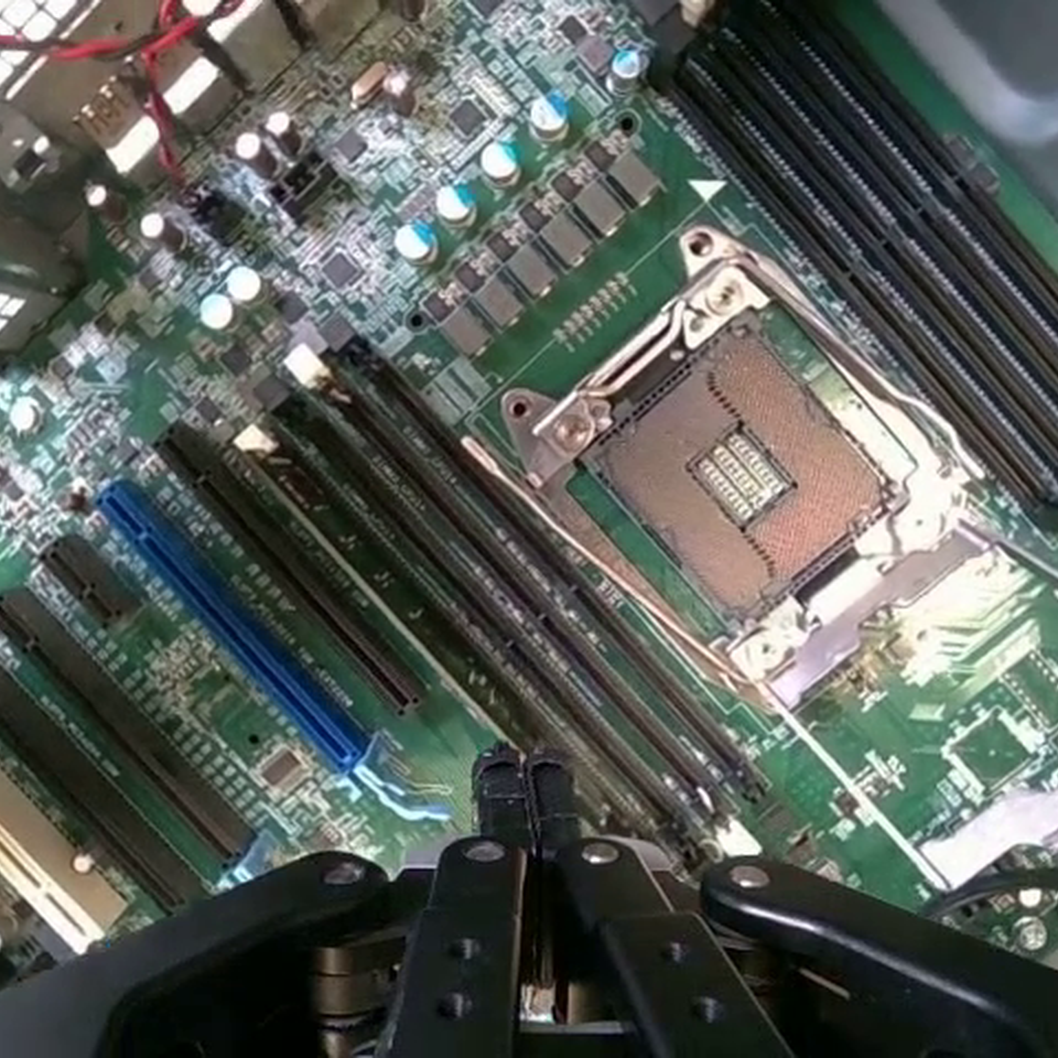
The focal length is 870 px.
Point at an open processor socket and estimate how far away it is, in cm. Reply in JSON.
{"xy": [746, 466], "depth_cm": 20.7}
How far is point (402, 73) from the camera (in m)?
0.192
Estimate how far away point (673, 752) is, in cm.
21.0
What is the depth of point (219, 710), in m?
0.224
